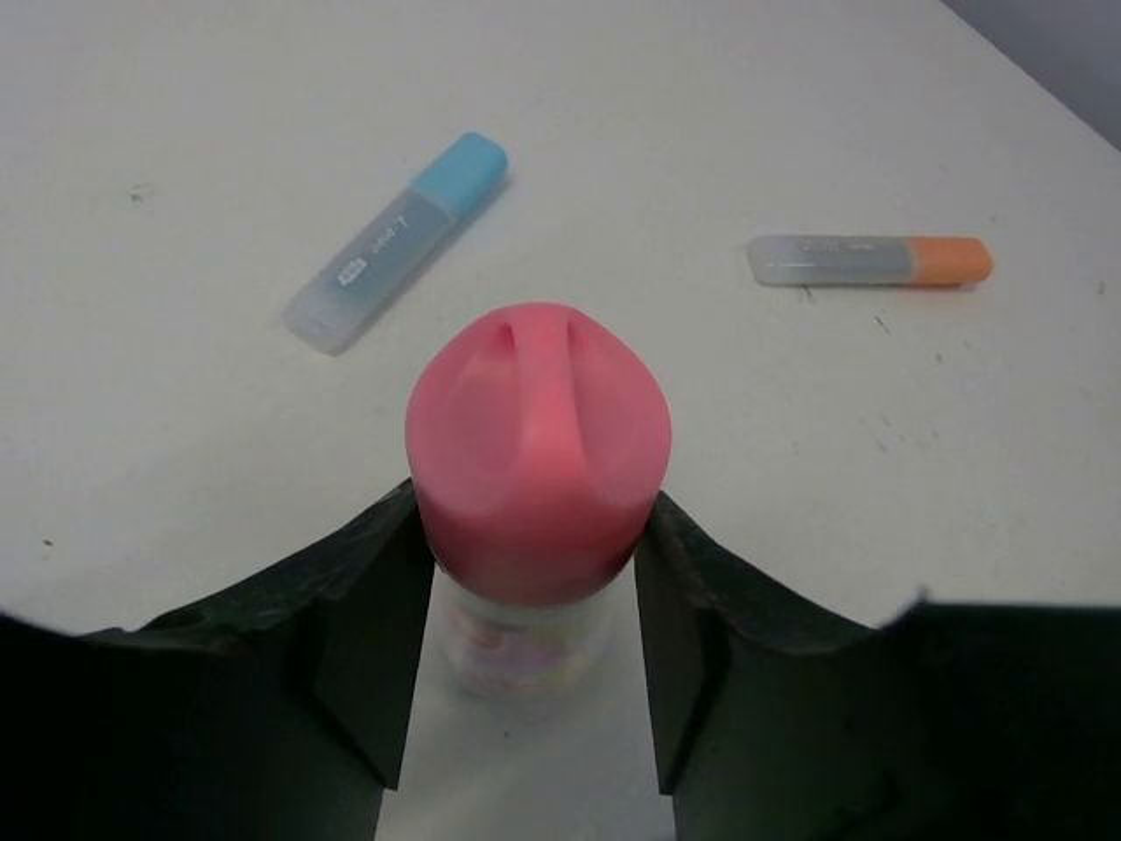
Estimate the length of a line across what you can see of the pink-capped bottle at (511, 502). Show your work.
Physical span ~ 3.7 cm
Edge pixels: (422, 517), (661, 479)
Span in the image = sqrt((661 - 422)**2 + (517 - 479)**2) = 242 px
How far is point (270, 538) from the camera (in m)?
0.207
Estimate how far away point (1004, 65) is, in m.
0.444
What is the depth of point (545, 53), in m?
0.352
